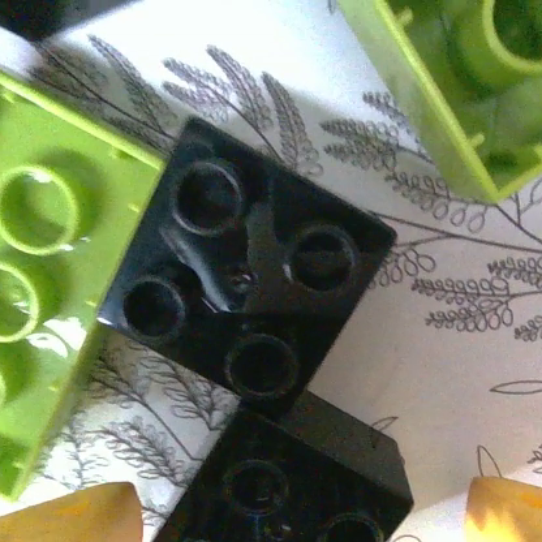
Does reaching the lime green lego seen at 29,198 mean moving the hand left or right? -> left
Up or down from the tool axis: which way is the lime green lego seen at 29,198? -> up
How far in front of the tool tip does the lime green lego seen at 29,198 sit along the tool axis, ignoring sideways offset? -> 1.0 cm
